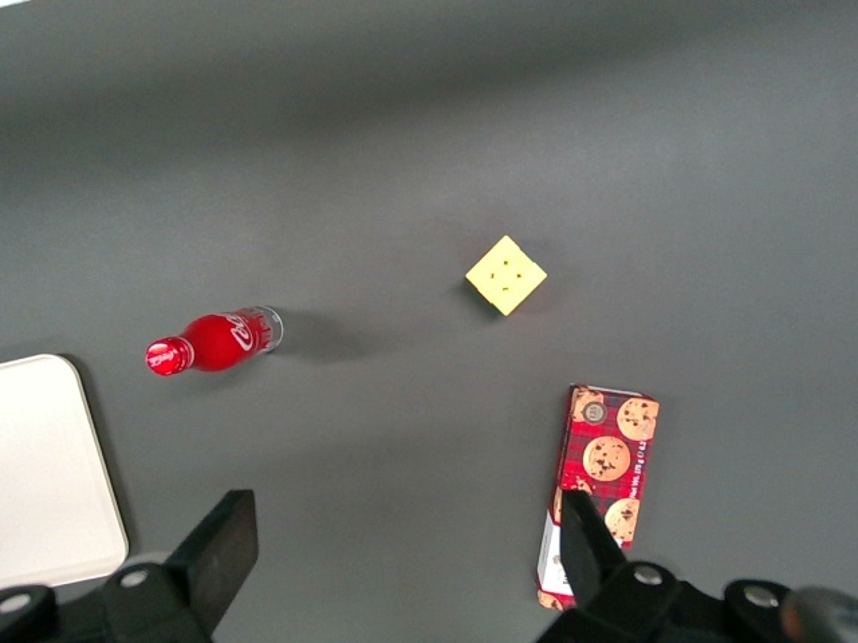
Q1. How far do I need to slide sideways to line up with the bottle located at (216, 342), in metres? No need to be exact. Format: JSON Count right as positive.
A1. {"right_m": -0.18}

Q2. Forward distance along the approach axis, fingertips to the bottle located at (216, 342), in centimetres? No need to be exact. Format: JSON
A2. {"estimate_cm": 29}

